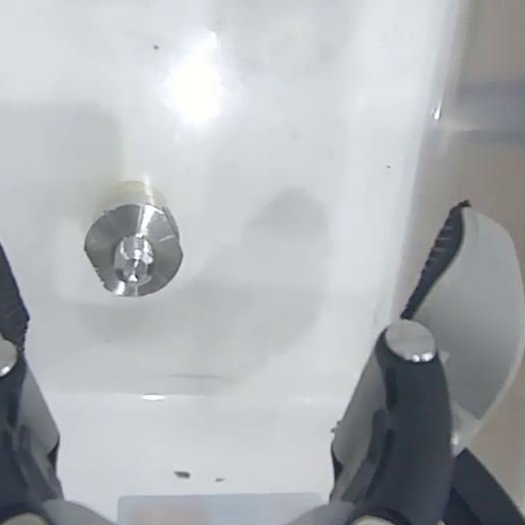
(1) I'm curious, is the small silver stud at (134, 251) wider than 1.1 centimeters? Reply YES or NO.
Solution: YES
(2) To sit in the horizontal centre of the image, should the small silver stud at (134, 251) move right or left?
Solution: right
